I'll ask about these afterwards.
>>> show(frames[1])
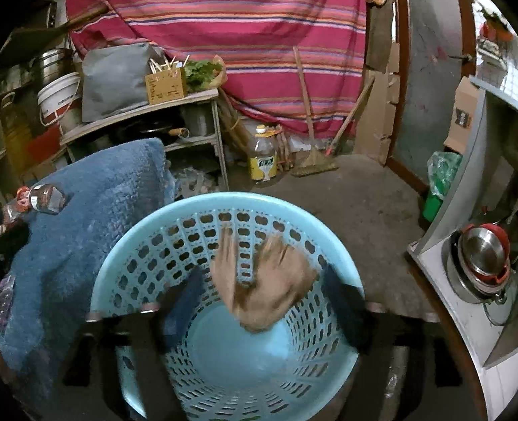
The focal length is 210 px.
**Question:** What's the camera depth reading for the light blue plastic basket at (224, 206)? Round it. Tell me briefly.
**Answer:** Somewhere near 10 inches.

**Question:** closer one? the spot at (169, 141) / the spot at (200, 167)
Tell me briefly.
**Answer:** Going with the spot at (169, 141).

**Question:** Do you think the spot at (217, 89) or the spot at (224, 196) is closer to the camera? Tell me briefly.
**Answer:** The spot at (224, 196), I think.

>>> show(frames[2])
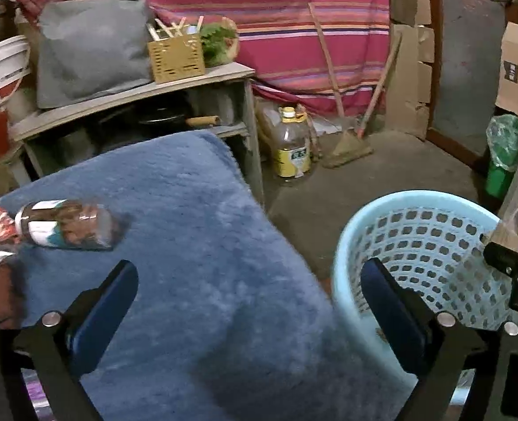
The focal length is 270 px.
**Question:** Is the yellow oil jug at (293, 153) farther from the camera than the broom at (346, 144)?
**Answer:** No

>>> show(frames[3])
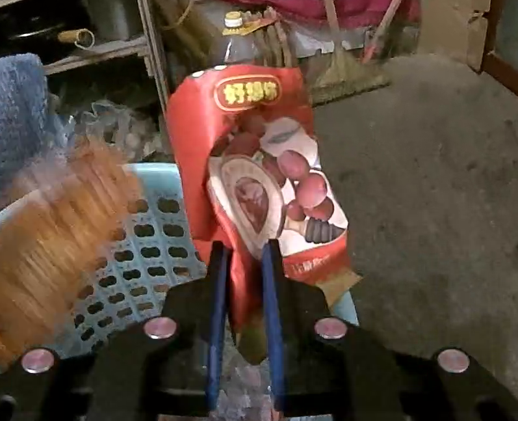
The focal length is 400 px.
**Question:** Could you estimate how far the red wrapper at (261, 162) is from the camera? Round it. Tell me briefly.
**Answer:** Close to 5 inches.

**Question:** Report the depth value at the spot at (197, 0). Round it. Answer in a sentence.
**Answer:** The camera is 43 inches from the spot at (197, 0).

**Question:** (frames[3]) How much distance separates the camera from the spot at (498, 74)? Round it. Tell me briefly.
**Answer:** Around 49 inches.

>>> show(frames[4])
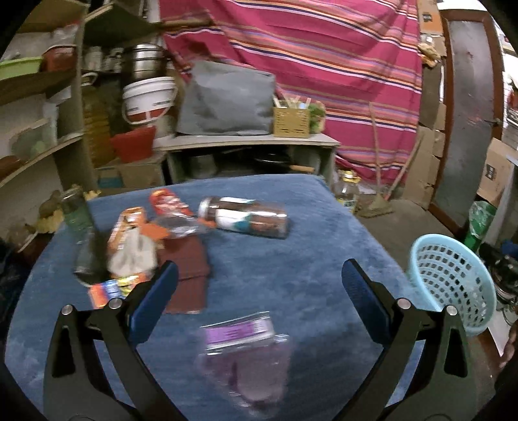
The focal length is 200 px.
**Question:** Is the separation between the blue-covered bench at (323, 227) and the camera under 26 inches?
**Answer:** Yes

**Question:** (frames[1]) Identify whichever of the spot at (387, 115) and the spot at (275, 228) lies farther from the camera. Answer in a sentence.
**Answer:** The spot at (387, 115) is farther.

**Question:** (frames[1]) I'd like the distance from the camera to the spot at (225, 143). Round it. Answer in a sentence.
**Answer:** I'd estimate 44 inches.

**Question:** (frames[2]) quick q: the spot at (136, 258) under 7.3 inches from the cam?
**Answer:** No

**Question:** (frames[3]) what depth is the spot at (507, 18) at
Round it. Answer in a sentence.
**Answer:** Its depth is about 43 inches.

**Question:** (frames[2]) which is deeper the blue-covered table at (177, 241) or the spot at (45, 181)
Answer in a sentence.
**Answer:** It's the spot at (45, 181).

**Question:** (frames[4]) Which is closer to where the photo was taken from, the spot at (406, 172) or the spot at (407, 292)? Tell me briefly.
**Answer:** The spot at (407, 292), by the look of it.

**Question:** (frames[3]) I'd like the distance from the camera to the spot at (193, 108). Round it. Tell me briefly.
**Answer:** About 5 inches.

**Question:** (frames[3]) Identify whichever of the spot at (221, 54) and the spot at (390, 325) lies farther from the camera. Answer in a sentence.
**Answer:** The spot at (221, 54) is more distant.

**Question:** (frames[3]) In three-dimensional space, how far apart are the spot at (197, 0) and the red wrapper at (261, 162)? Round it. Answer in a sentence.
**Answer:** The distance is about 45 inches.

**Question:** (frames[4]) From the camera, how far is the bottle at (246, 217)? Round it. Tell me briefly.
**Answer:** Maybe 13 inches.

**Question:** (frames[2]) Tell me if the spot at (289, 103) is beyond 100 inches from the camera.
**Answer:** No

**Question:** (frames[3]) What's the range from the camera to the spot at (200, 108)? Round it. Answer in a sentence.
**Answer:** Its depth is about 5 inches.

